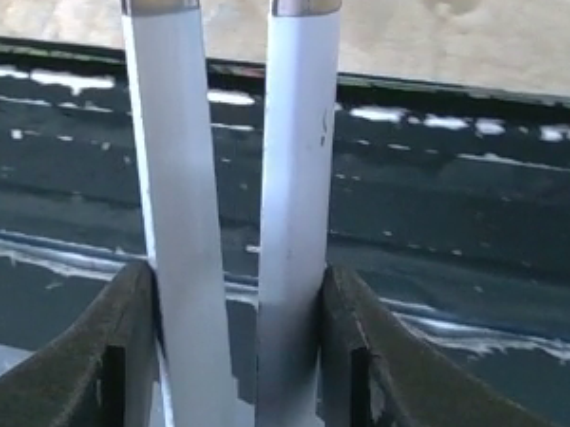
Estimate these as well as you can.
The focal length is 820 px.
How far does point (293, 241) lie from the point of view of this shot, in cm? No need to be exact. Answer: approximately 13 centimeters
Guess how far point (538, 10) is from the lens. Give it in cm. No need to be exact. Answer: approximately 18 centimeters
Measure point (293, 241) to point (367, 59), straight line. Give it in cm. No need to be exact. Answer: approximately 8 centimeters
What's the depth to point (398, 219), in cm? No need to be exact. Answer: approximately 22 centimeters
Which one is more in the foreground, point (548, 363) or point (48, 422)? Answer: point (48, 422)
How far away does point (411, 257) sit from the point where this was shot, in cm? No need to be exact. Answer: approximately 22 centimeters
